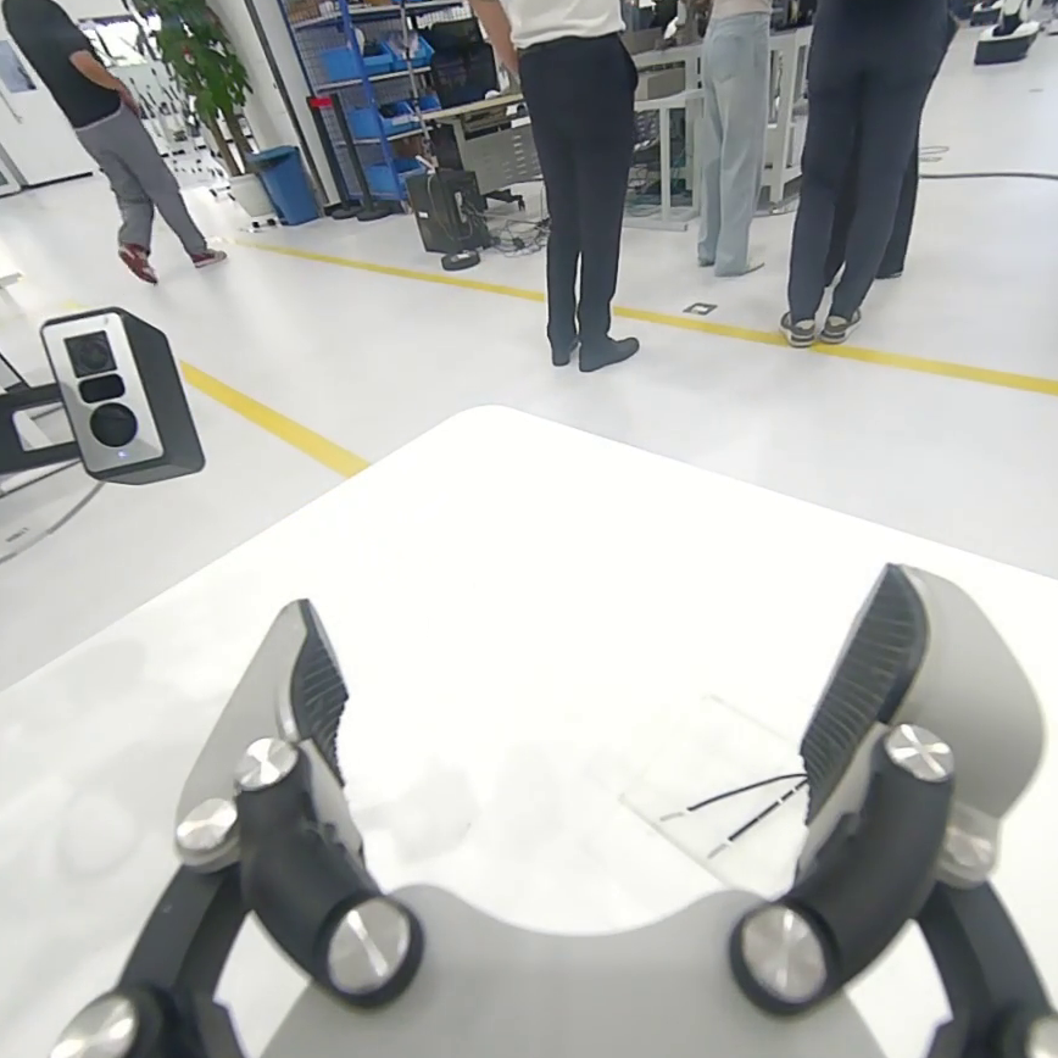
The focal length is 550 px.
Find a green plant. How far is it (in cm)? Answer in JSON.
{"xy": [195, 49], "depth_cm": 398.2}
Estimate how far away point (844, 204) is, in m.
1.828
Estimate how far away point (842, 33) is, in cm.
151.6
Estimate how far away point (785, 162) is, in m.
3.127
